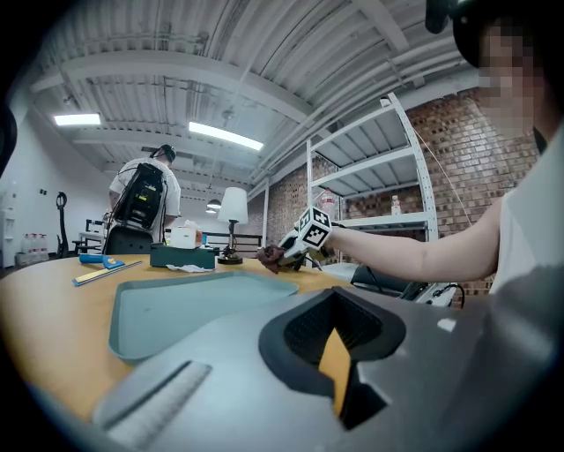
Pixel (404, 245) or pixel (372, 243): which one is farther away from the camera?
Pixel (372, 243)
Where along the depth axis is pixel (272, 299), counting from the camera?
0.247m
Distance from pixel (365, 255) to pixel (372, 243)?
0.029m
